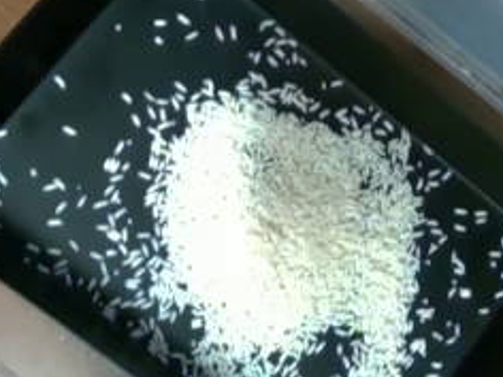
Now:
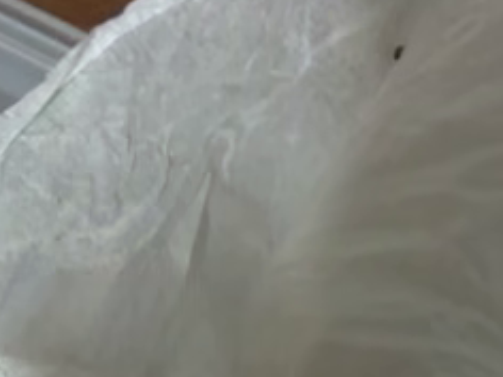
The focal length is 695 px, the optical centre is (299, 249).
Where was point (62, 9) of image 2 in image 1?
out of view
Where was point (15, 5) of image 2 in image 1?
out of view
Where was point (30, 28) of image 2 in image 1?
out of view
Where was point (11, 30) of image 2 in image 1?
out of view
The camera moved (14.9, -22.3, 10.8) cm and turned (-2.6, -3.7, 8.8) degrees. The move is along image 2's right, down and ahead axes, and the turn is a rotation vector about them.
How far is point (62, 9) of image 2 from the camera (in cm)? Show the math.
In image 1: out of view, so can't triangulate
Depth by eye ≈ 25.0 cm
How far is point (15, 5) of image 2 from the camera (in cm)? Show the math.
In image 1: out of view, so can't triangulate
Depth by eye ≈ 24.6 cm
